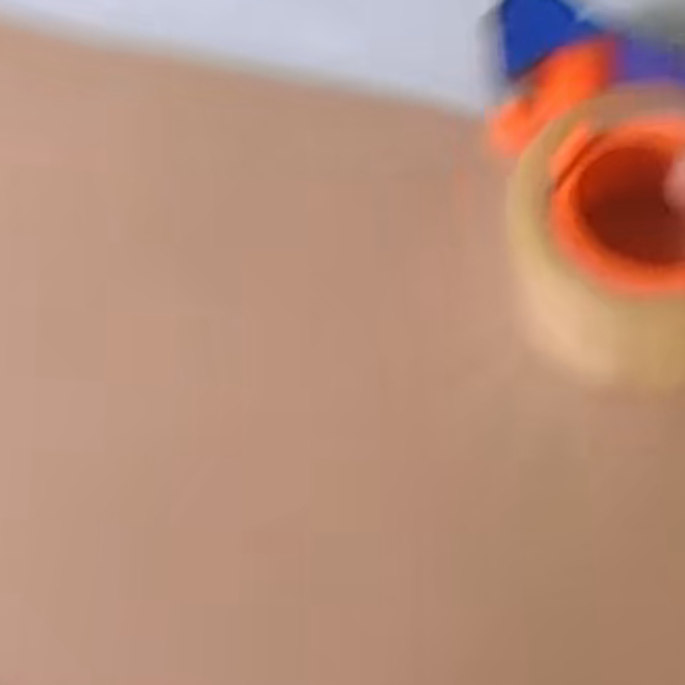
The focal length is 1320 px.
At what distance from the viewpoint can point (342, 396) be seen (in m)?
0.53

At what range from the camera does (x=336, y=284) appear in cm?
54.1

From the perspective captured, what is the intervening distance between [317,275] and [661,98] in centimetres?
15.4

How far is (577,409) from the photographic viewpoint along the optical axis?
507mm

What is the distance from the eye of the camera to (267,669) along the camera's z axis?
511 mm

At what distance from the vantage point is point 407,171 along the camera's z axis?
546mm

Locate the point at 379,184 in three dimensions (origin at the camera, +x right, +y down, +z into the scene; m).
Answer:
(0.016, -0.066, 0.546)

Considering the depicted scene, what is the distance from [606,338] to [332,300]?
0.377 feet

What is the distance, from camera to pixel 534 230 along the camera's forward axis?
481mm

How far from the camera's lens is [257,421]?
535mm

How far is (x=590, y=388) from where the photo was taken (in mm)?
506

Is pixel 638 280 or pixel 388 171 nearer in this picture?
pixel 638 280

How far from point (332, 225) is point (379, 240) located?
21 millimetres

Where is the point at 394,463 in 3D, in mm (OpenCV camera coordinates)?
(20, 46, 520)

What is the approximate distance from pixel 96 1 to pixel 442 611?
357 mm

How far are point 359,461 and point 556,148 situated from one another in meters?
0.14

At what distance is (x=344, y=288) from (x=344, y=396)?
45 millimetres

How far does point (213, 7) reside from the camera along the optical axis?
0.67 metres

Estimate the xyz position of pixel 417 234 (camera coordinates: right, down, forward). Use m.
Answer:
(0.031, -0.045, 0.538)
